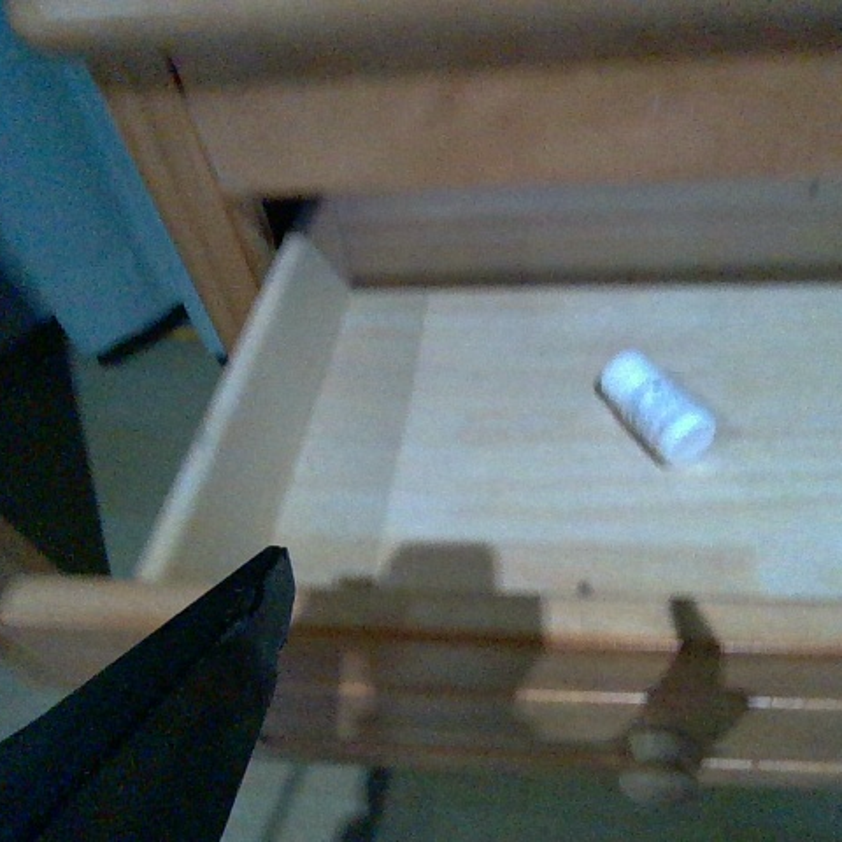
the bottle actual length = 0.07 meters
the bottle breadth = 0.03 meters
the bottle depth = 0.33 meters
